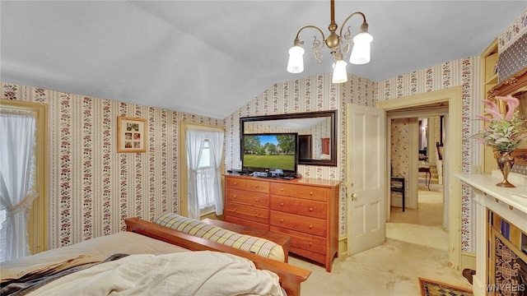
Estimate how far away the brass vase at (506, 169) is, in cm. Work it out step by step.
Opposite edges: (505, 151), (506, 187)
Physical size ≈ 24.9 cm
Size in pixels = √((506 - 505)² + (187 - 151)²) = 36 px
Focal length ≈ 220 px
Distance = focal length · physical size / size in pixels = 220 · 24.9 / 36 = 152.2 cm
